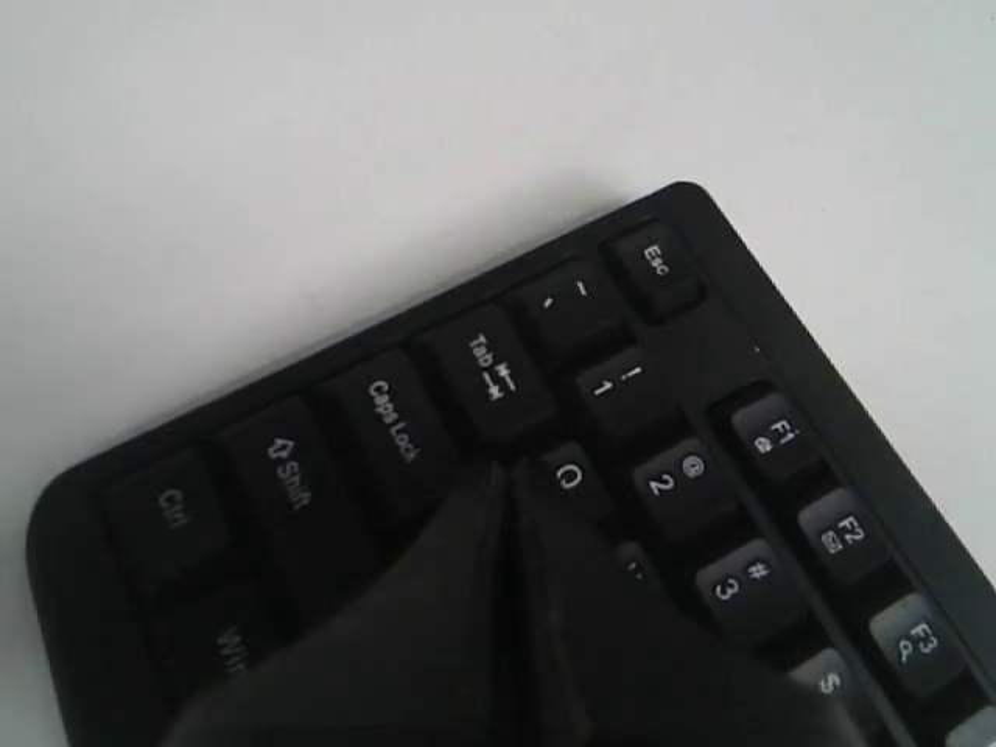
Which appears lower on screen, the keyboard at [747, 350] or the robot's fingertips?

the robot's fingertips

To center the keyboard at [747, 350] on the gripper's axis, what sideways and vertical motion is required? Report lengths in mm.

right 45 millimeters, up 23 millimeters

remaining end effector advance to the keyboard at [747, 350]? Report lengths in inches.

about 1.2 inches

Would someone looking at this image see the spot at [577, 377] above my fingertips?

yes

